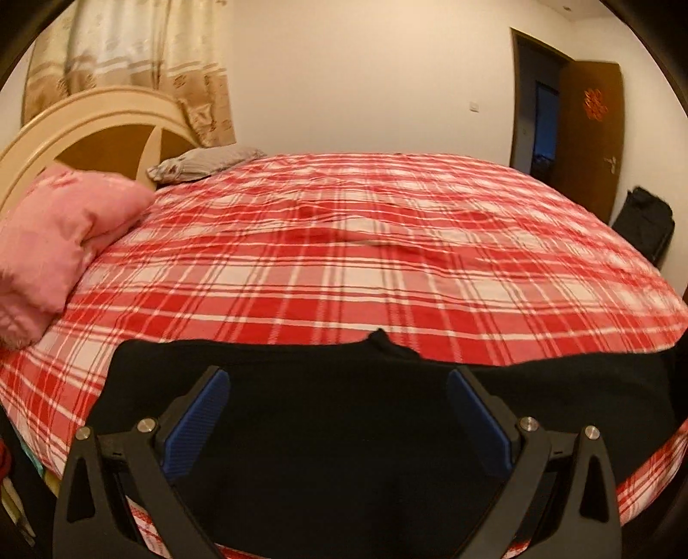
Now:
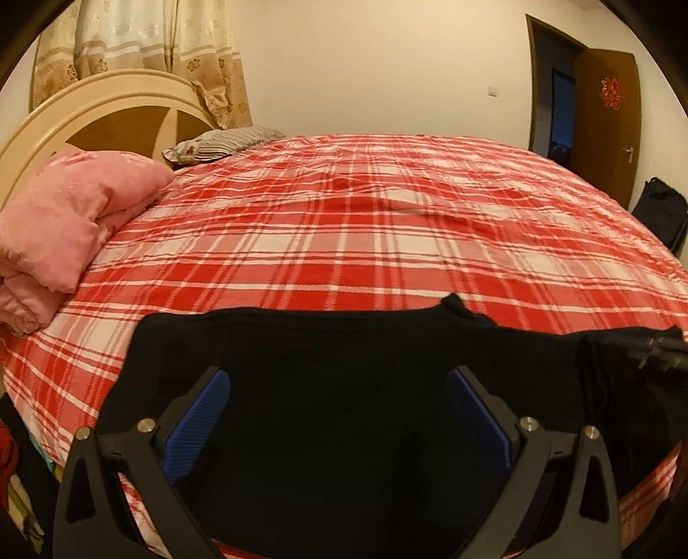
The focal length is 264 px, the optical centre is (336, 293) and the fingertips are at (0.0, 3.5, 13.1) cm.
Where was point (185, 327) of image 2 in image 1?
[155, 353]
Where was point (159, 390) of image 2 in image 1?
[135, 408]
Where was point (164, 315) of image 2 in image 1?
[139, 341]
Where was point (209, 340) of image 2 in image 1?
[172, 366]
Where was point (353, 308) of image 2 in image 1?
[291, 342]
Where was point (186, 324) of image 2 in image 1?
[156, 351]
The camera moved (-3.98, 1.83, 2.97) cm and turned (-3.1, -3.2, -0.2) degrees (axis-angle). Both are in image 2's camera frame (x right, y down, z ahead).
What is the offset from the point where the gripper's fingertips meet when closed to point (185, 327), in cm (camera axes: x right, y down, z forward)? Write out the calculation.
Match in image 1: (155, 353)
Lens distortion: too large to triangulate
Depth by eye ≈ 17.6 cm
Right of the camera ≈ -11.5 cm
Down from the camera ≈ 2.6 cm
From the fingertips = (right, down, depth) - fingertips = (-11.5, 2.6, 17.6) - (0.0, 3.5, 13.1) = (-11.5, -0.9, 4.5) cm
Between the fingers? no
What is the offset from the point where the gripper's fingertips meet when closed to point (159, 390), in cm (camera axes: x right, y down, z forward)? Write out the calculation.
Match in image 1: (135, 408)
Lens distortion: too large to triangulate
Depth by eye ≈ 14.6 cm
Right of the camera ≈ -12.4 cm
Down from the camera ≈ 6.8 cm
From the fingertips = (right, down, depth) - fingertips = (-12.4, 6.8, 14.6) - (0.0, 3.5, 13.1) = (-12.4, 3.3, 1.5) cm
Between the fingers? no
